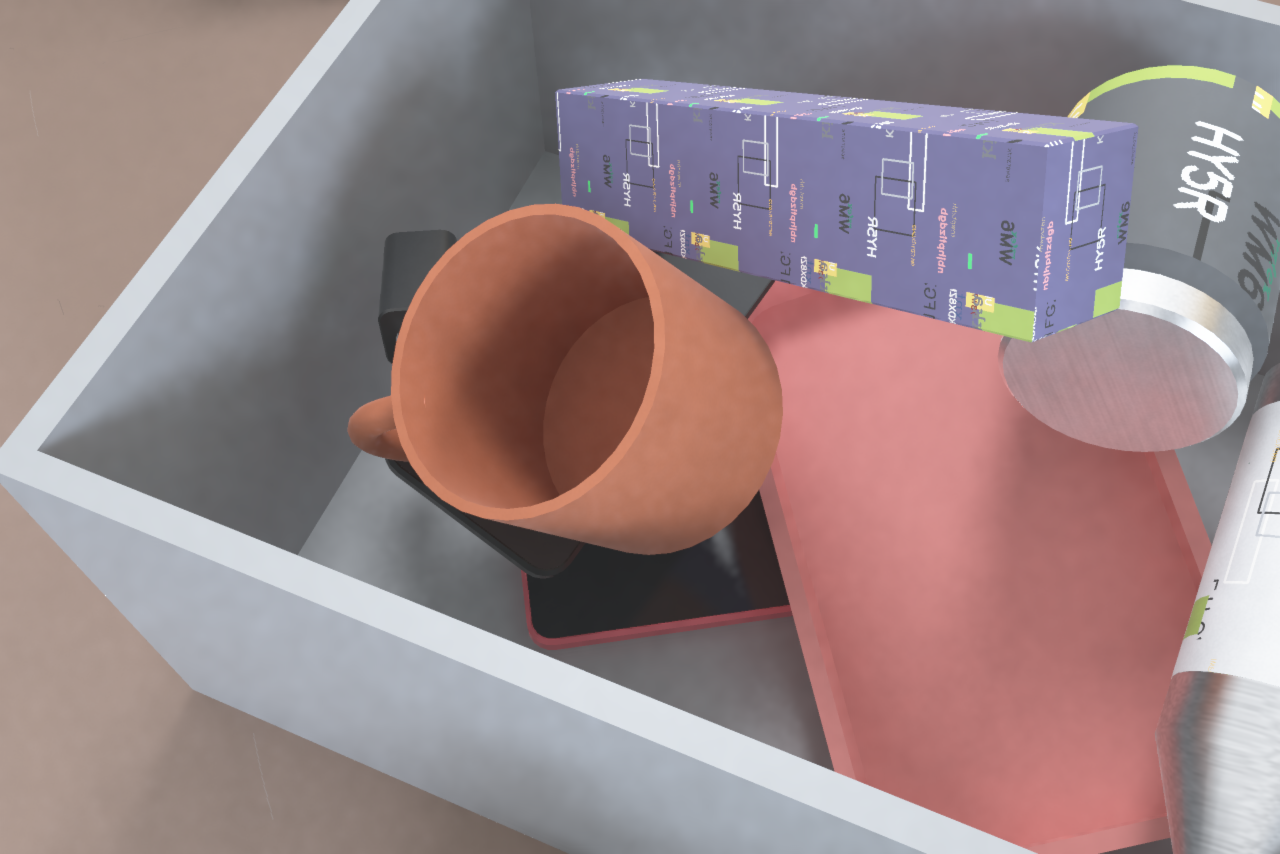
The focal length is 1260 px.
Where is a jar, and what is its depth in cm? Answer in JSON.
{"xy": [1173, 271], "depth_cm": 34.5}
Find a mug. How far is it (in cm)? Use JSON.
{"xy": [569, 382], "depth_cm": 41.5}
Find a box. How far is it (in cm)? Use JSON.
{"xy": [864, 196], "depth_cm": 32.8}
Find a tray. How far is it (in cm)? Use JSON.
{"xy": [974, 579], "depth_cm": 44.3}
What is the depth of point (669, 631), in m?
0.472
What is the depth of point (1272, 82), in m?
0.420
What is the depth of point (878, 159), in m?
0.321
